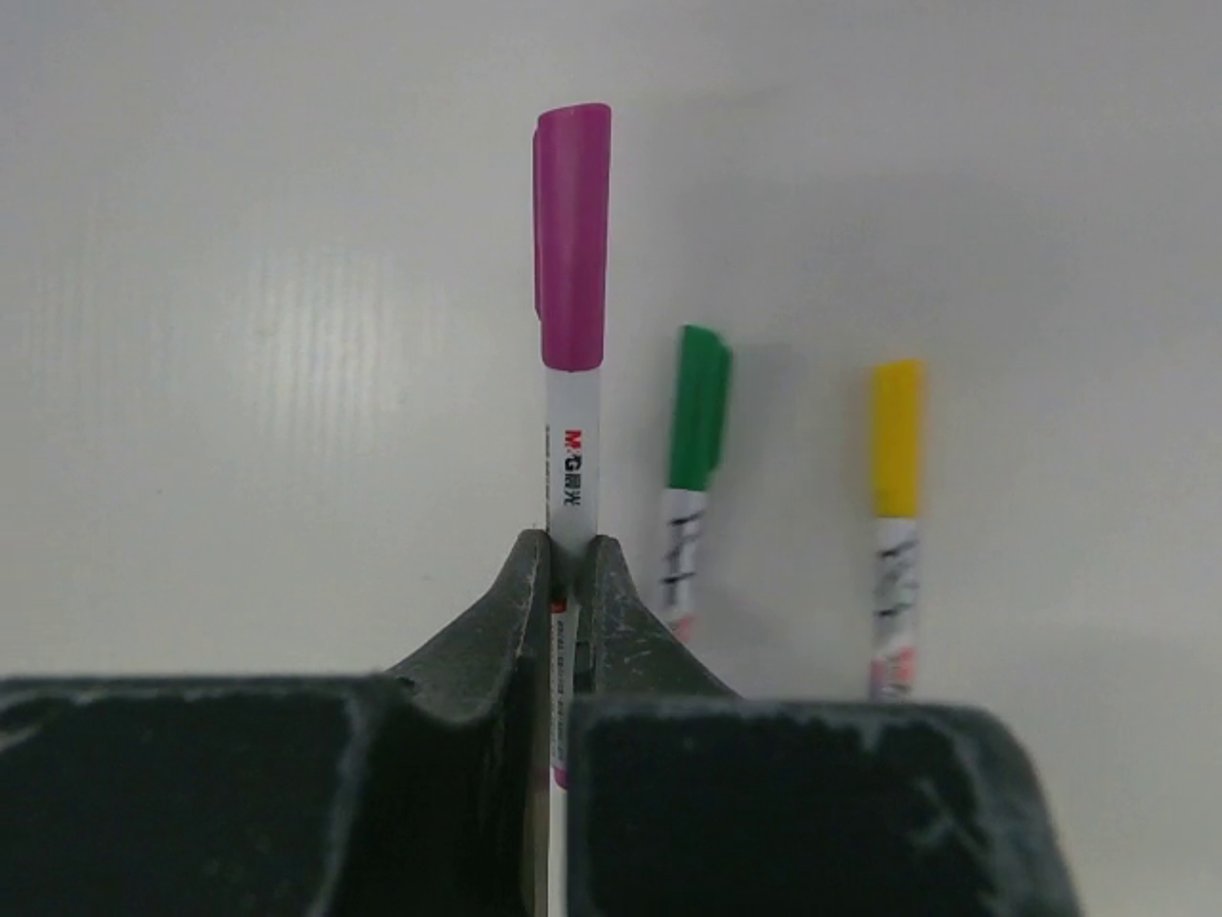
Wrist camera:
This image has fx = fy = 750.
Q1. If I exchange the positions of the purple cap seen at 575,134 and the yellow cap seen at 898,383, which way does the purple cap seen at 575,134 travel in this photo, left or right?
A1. right

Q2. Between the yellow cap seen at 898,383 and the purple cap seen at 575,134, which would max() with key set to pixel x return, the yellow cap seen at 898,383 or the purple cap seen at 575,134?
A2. the yellow cap

